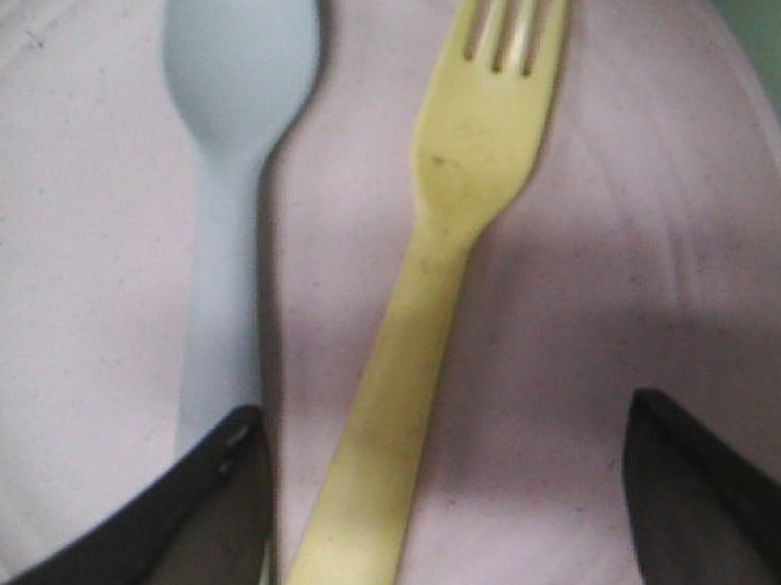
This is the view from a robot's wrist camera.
### Hey, can you tell whether the gripper is left or right of the off-white plate at pixel (651, 260) in this picture?
Left

### For the off-white plate at pixel (651, 260) to reach the fork at pixel (484, 116), which vertical direction in the image does it need to move?
Up

### From the camera's view, compared with the fork at pixel (484, 116), is the off-white plate at pixel (651, 260) right or left?
Right

### If the gripper moves 1 inch forward, will its fingertips overshoot the fork at pixel (484, 116)?
No

